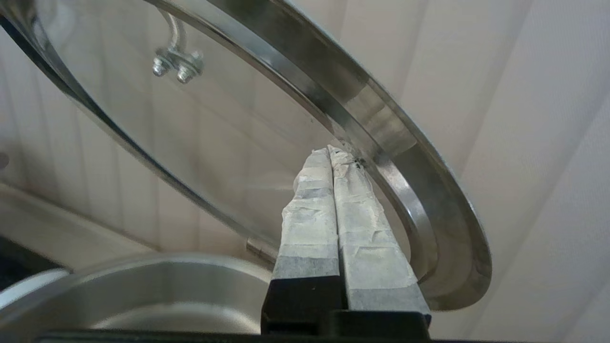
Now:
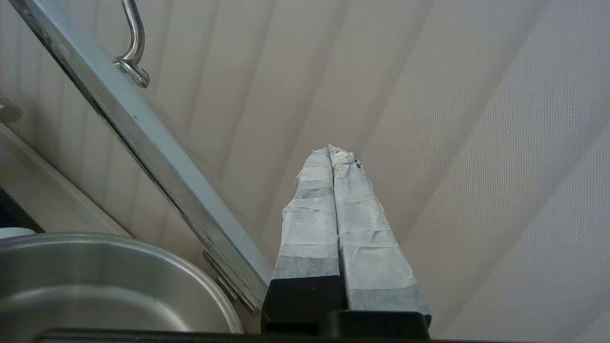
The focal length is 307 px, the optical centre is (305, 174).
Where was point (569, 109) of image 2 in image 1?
out of view
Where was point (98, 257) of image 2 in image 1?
[150, 280]
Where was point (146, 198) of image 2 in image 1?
[171, 211]
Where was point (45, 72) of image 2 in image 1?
[20, 108]
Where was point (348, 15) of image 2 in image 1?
out of view
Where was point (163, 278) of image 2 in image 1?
[219, 283]
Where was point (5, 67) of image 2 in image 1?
out of view
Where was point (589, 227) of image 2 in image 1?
out of view
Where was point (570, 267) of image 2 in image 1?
out of view
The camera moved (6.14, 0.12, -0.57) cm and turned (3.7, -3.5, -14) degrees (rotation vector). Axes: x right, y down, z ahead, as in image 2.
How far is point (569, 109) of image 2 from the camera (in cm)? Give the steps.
In image 1: out of view, so can't triangulate
Depth: about 23.2 cm
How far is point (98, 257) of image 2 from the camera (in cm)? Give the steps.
In image 1: (150, 280)
Lens distortion: small
Corrected for the turn = (150, 280) rotated by (-3.7, 3.5, 14) degrees = (147, 260)
Disparity in x = 147 - 98 = 49 px
Pixels from centre = 147 - 305 = -158 px
Depth = (focal length * move right - pixels from centre * move ahead) / disparity = (307 * 6.14 - (-158) * (-0.57)) / 49 = (1884.98 - 90.06) / 49 = 1794.92 / 49 = 36.6 cm
